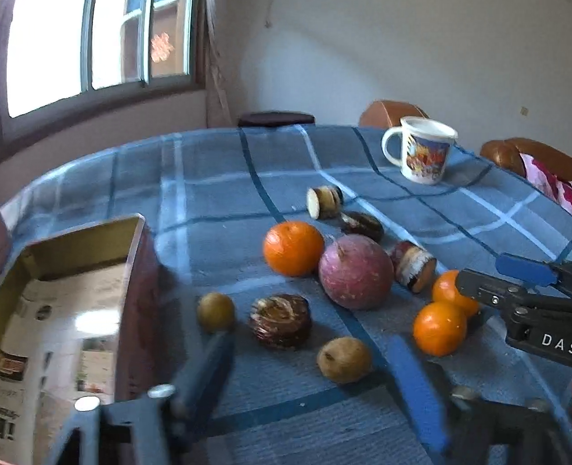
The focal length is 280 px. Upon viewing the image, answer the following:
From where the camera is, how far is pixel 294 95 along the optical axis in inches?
92.32

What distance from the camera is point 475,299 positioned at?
142mm

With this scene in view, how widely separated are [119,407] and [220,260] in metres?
0.172

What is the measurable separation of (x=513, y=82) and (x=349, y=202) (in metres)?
2.843

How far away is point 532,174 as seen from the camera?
5.034 feet

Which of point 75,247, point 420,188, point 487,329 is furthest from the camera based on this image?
point 420,188

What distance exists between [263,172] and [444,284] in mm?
291

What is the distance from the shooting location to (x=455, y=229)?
0.292 m

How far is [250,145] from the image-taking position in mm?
419

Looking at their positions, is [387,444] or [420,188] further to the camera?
[420,188]

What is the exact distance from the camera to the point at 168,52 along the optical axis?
5.577 ft

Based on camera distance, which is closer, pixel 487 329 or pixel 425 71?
pixel 487 329

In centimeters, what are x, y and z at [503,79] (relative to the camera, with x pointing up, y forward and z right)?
(154.4, 170.5, 196.4)

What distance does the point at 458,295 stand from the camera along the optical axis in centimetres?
16.2

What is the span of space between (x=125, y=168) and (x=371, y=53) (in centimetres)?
240.6

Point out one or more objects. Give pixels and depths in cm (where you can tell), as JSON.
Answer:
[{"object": "open tin", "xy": [60, 326]}, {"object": "big purple-red fruit", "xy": [355, 272], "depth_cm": 16.5}, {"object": "orange", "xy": [293, 247], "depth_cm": 20.4}]

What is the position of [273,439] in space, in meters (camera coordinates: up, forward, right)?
(-0.100, 0.108, -0.009)

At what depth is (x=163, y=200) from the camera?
32.8cm
